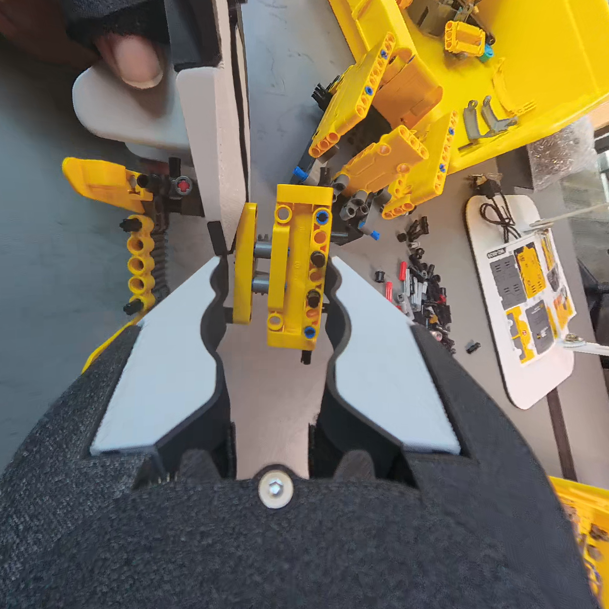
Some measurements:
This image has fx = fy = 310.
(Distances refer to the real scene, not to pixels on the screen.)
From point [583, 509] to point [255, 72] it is 54 centimeters.
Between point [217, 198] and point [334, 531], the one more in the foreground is point [334, 531].
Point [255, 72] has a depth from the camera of 21 centimeters.
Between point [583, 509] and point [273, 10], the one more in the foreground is point [273, 10].
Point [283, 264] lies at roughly 14 centimeters from the camera.
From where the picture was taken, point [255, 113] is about 20 centimeters away.
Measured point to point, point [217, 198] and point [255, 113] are 13 centimeters apart.
